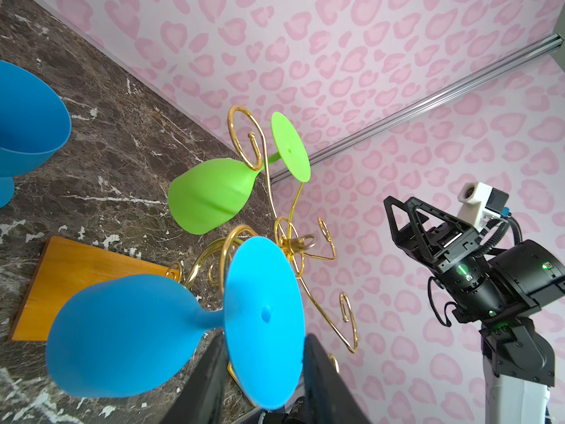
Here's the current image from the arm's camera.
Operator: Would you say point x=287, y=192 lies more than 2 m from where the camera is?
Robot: No.
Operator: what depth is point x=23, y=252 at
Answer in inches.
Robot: 11 in.
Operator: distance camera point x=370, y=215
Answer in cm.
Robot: 88 cm.
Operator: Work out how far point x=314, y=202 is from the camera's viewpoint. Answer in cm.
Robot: 100 cm.
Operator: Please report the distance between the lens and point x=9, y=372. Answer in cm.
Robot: 24 cm.
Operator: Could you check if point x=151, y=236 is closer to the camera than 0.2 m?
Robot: No.
